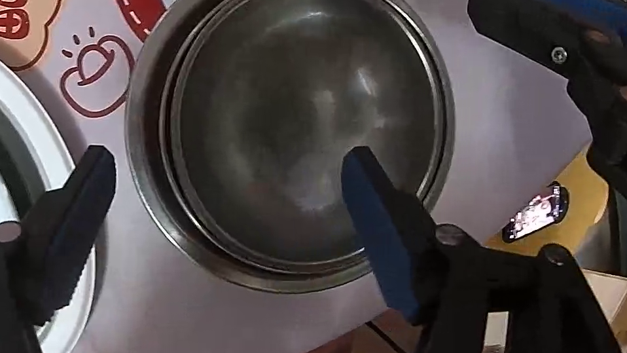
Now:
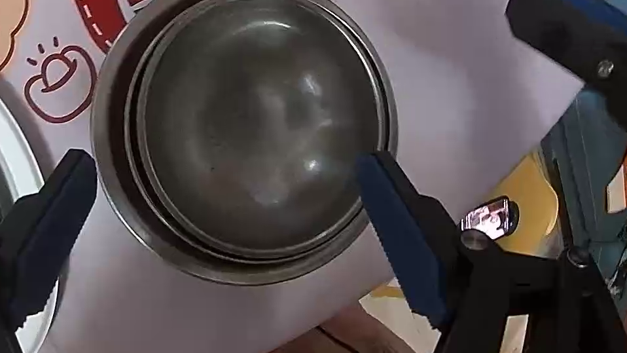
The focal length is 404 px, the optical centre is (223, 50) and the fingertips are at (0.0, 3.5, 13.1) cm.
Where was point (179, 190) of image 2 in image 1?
[215, 195]
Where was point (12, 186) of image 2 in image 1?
[46, 182]
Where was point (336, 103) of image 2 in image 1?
[391, 100]
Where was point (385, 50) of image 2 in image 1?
[440, 34]
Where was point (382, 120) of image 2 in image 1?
[439, 119]
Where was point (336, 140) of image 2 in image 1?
[391, 142]
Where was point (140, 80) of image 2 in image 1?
[176, 77]
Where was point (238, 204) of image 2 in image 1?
[278, 212]
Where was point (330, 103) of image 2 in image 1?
[385, 101]
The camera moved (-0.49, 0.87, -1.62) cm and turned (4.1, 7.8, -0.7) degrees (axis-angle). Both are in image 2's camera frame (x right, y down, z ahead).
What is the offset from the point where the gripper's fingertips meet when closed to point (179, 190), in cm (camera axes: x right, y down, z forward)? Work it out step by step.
Match in image 1: (215, 195)
Lens distortion: small
Without the rotation = (215, 195) rotated by (-4.1, -7.8, 0.7) degrees = (156, 230)
Shift in y = 230 - 190 = 40 px
Pixels from centre = 230 - 50 = 180 px
Depth = (focal length · move down - pixels from centre · move ahead) / shift = (404 · 0.87 - 180 · (-1.62)) / 40 = (351.48 - (-291.6)) / 40 = 643.08 / 40 = 16.1 cm
Right of the camera ≈ -1.8 cm
Down from the camera ≈ 5.8 cm
Offset = (right, down, depth) - fingertips = (-1.8, 5.8, 16.1) - (0.0, 3.5, 13.1) = (-1.8, 2.3, 3.0) cm
Between the fingers? no
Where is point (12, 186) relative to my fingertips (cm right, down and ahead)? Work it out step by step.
Match in image 1: (46, 182)
Lens distortion: too large to triangulate
Depth by eye ≈ 18.0 cm
Right of the camera ≈ -11.0 cm
Down from the camera ≈ 7.0 cm
Offset = (right, down, depth) - fingertips = (-11.0, 7.0, 18.0) - (0.0, 3.5, 13.1) = (-11.0, 3.5, 4.9) cm
Between the fingers? no
